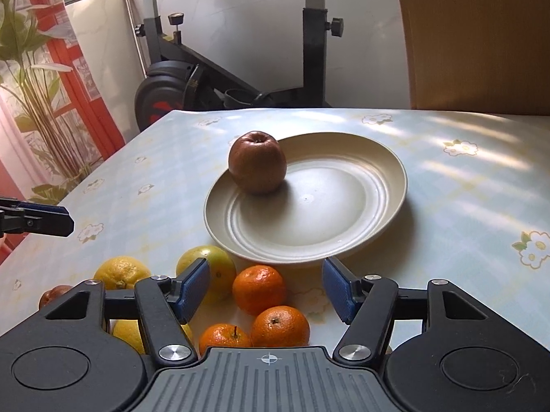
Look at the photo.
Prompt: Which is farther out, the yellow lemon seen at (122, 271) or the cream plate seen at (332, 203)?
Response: The cream plate

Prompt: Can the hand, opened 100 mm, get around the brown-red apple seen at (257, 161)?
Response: Yep

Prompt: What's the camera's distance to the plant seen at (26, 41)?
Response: 568 mm

